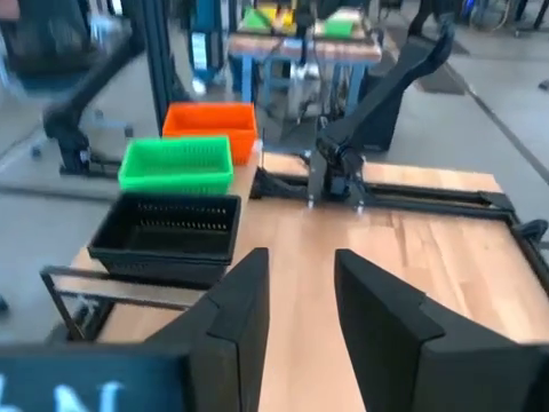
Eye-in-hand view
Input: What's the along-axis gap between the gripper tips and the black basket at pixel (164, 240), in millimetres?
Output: 339 millimetres
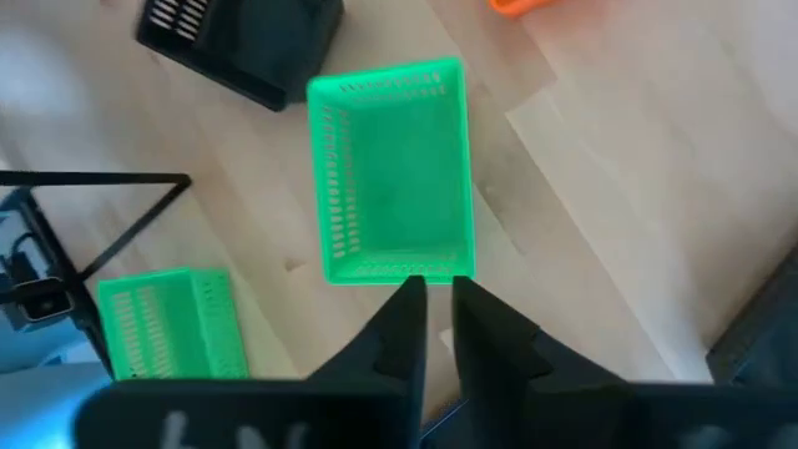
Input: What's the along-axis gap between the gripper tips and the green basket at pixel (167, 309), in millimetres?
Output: 250 millimetres
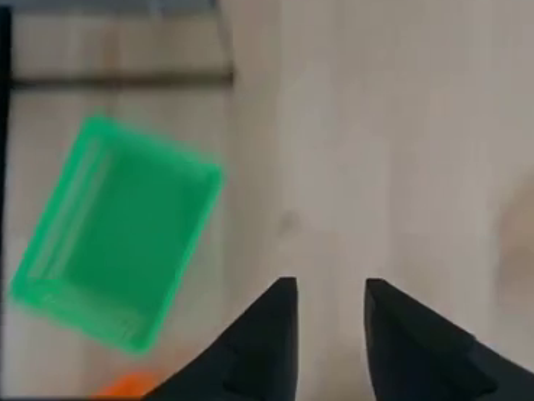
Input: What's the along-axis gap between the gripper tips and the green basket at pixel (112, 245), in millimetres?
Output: 268 millimetres
